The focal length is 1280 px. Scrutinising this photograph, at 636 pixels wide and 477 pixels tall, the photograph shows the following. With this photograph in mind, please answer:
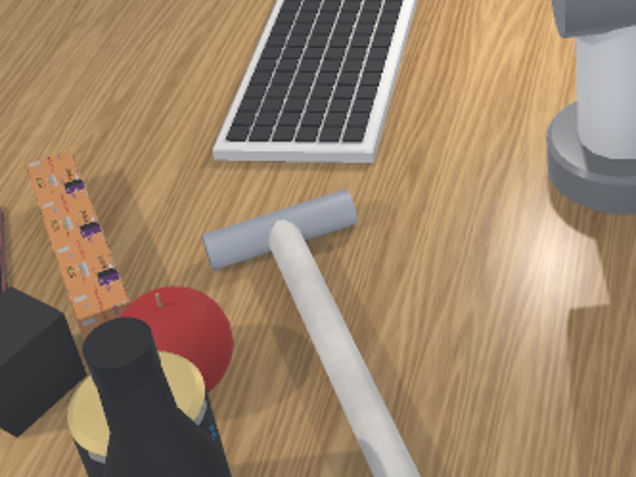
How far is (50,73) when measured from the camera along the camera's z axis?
3.844 ft

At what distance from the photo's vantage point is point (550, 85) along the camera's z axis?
105.3cm

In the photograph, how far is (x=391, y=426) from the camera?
0.78 m

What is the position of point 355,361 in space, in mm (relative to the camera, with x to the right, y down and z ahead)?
(24, 77, 822)

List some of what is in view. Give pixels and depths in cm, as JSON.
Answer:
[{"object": "box", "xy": [77, 242], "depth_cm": 92.4}]

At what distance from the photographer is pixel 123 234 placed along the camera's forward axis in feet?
3.24

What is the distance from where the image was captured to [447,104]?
105.3cm

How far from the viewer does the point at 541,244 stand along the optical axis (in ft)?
2.99

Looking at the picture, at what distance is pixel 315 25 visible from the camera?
1140 millimetres

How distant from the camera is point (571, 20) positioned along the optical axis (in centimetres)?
82.5

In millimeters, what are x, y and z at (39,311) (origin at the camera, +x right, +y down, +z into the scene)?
(-177, 45, 847)
